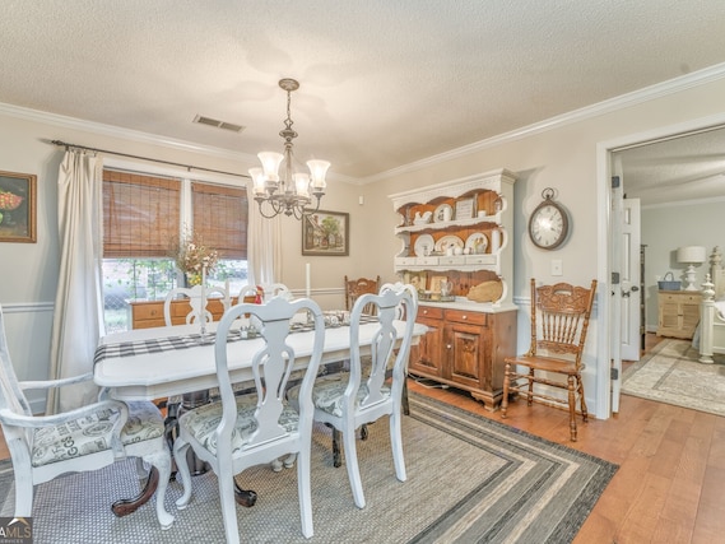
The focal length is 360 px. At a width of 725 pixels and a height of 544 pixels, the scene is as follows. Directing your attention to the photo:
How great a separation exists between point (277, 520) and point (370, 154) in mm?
3454

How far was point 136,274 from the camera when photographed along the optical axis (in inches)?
137

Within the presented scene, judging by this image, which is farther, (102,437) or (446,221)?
(446,221)

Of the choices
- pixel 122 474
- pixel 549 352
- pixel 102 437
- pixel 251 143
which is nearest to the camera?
pixel 102 437

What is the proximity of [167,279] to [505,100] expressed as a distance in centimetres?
349

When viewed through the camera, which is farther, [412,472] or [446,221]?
[446,221]

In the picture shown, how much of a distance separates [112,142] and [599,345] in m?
4.58

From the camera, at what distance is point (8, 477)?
6.67ft

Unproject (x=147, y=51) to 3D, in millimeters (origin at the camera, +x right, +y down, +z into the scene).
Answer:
(-1282, -1312, 2118)

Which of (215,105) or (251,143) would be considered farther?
(251,143)

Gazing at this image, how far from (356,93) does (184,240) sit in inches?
87.8

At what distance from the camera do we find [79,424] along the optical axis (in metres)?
1.60

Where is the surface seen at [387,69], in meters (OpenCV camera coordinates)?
(0.17, -1.31, 2.32)

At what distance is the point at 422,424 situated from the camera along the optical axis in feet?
8.98

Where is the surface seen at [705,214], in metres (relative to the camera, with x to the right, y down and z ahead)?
(5.75, -0.96, 6.05)

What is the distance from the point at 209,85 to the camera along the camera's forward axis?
2514 mm

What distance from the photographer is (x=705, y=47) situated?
2104 millimetres

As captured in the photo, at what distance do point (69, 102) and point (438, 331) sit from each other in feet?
11.9

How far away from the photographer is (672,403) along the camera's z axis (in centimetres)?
315

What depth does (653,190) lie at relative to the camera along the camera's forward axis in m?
5.45

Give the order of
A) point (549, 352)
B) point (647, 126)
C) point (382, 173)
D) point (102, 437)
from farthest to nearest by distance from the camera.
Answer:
point (382, 173)
point (549, 352)
point (647, 126)
point (102, 437)

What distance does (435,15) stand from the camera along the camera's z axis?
6.04 feet

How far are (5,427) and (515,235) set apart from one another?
3619 mm
